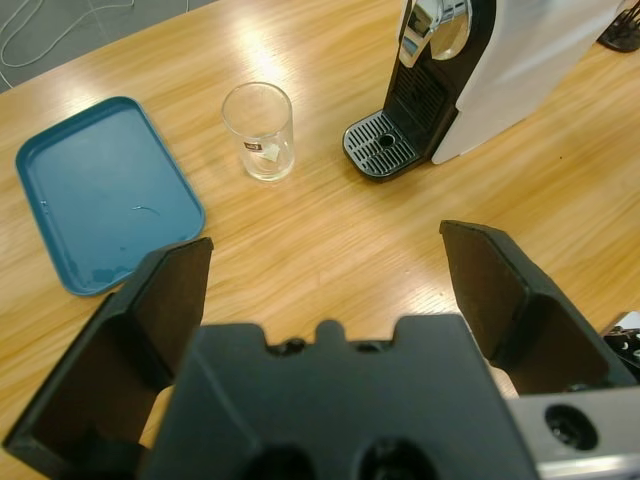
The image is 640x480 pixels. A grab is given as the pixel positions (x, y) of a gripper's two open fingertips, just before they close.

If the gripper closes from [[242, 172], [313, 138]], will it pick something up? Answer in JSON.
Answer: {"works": false, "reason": "slips"}

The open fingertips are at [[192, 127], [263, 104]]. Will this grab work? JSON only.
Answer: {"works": false, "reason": "finger_hits_object"}

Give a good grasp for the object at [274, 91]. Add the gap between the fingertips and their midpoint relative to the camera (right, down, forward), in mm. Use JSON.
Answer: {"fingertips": [[220, 133], [299, 117]], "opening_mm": 90, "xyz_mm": [-74, -149, 332]}

